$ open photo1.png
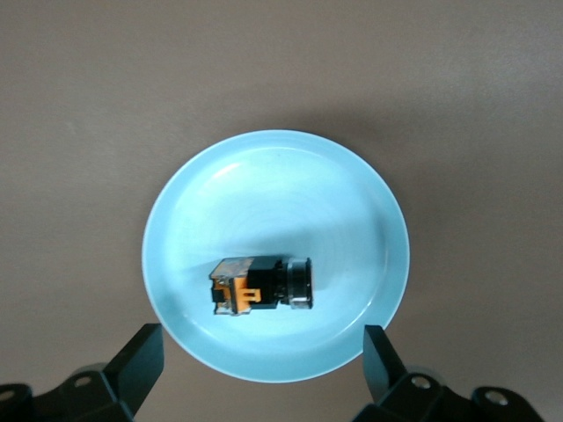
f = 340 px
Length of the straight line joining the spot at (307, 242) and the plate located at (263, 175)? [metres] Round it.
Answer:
0.06
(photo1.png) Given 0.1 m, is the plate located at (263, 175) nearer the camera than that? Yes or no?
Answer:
no
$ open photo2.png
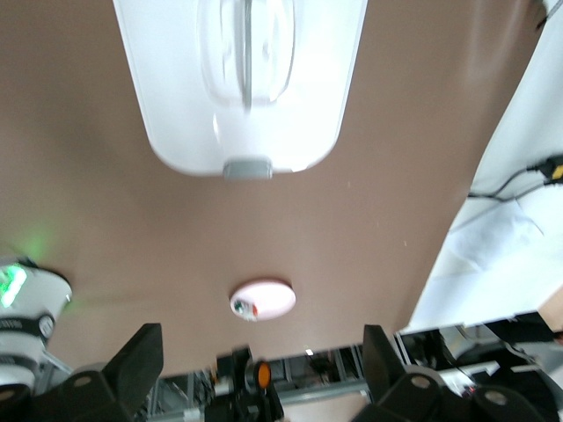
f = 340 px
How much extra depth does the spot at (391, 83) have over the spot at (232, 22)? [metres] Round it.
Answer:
0.24
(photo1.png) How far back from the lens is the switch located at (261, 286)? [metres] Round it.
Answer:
0.22
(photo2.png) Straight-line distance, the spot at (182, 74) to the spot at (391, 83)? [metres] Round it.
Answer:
0.36
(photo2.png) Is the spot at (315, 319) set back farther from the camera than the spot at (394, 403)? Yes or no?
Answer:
yes
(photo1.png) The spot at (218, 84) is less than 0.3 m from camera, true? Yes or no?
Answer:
yes
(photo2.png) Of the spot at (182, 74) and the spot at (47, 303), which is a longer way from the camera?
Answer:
spot at (47, 303)
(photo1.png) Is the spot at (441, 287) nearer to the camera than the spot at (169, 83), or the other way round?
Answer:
spot at (169, 83)
